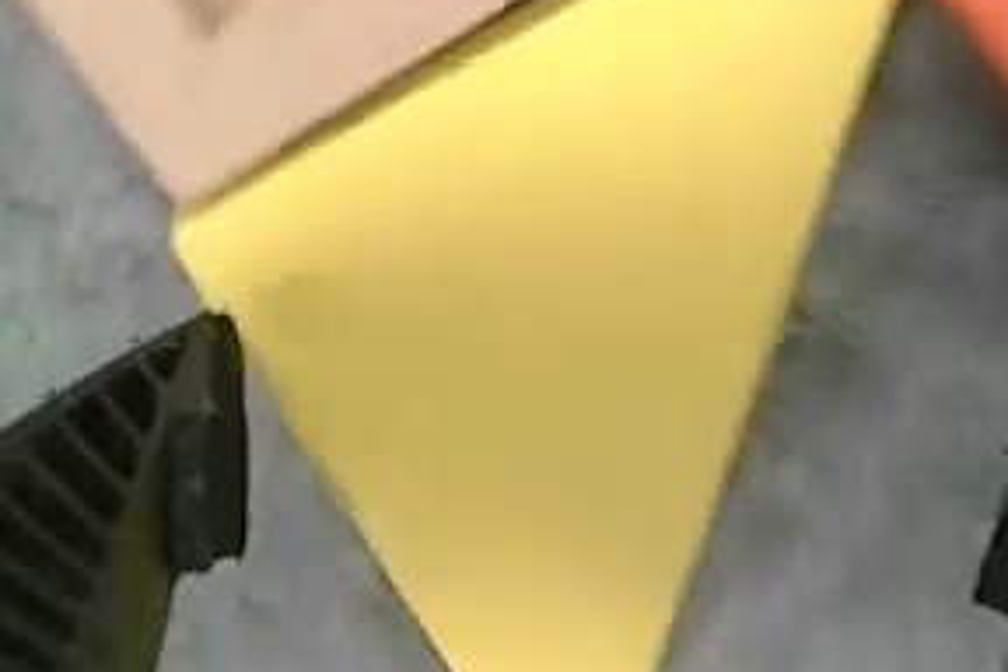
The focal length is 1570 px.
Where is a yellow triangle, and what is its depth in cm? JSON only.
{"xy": [600, 295], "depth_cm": 13.3}
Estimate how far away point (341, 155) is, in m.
0.130
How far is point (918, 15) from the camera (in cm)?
13.4
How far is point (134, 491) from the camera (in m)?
0.105
